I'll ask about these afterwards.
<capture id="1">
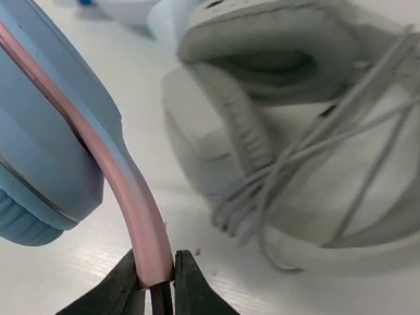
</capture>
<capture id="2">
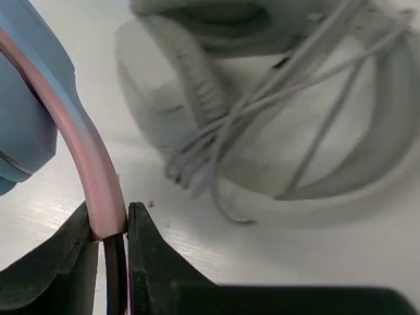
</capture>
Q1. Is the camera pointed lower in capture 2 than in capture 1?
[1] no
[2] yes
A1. [2]

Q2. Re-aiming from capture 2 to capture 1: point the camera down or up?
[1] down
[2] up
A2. [2]

